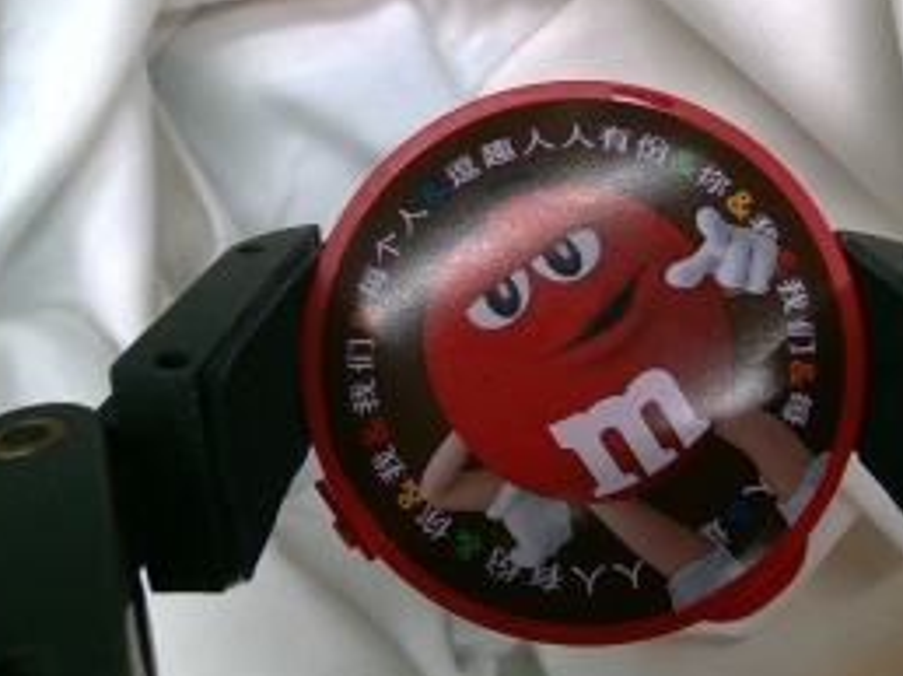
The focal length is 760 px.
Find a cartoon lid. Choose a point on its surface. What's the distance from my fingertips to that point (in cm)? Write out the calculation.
Where the fingertips would meet: pixel (593, 294), depth ≈ 11.2 cm
Cartoon lid: pixel (582, 376), depth ≈ 7.7 cm
Forward = object depth - fingertip depth = 7.7 - 11.2 = -3.5 cm
Right of the fingertips ≈ -0.4 cm
Down from the fingertips ≈ 0.8 cm
Straight-line distance = sqrt(forward^2 + right^2 + down^2) = sqrt((-3.5)^2 + (-0.4)^2 + 0.8^2) = 3.6 cm
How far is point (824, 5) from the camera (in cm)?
16.5
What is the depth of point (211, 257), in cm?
18.7
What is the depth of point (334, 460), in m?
0.078
